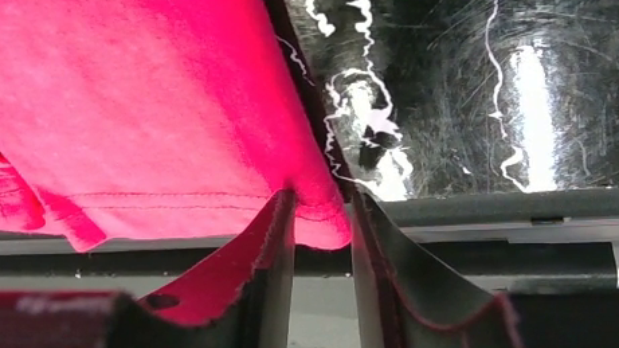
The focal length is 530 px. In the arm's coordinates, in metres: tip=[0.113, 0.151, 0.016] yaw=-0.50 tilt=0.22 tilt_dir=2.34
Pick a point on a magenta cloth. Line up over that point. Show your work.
Magenta cloth: at (94, 90)
Where the gripper would land: (322, 199)
Error right in the picture: about -0.061 m
Error up in the picture: about 0.030 m
Picture right, in the arm's axes = (cos(yaw), sin(yaw)) = (cos(-0.50), sin(-0.50)) = (0.878, -0.479)
Picture up, in the arm's axes = (-sin(yaw), cos(yaw)) = (0.479, 0.878)
Move = error right * picture right + error up * picture up = -0.061 * (0.878, -0.479) + 0.030 * (0.479, 0.878) = (-0.039, 0.056) m
New position = tip + move = (0.113, 0.151) + (-0.039, 0.056) = (0.074, 0.207) m
Length of the move = sqrt((-0.039)^2 + 0.056^2) = 0.068 m
Lined up before the move (within 0.02 m)? 0.068 >= 0.02, so no
